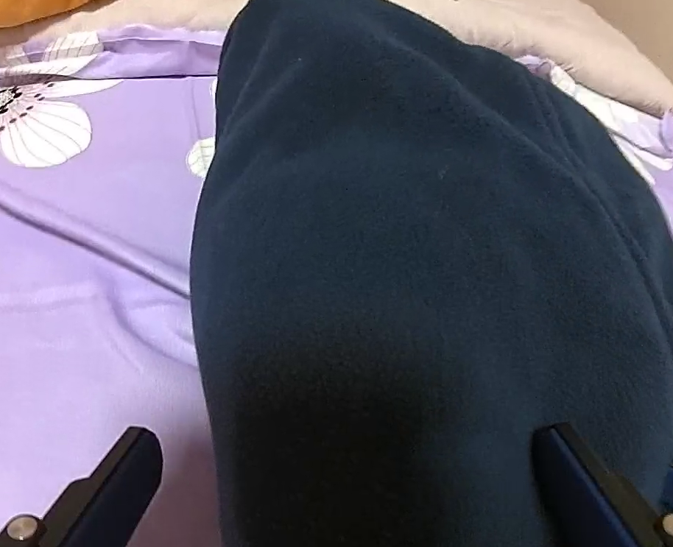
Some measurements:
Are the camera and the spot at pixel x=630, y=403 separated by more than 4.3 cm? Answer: Yes.
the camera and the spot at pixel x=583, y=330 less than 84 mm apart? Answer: No.
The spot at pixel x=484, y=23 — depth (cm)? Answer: 37.9 cm.
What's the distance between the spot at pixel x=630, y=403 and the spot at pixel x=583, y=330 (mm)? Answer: 25 mm.
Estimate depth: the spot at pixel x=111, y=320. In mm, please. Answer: 194 mm.
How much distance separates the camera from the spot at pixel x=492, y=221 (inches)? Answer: 4.5 in.
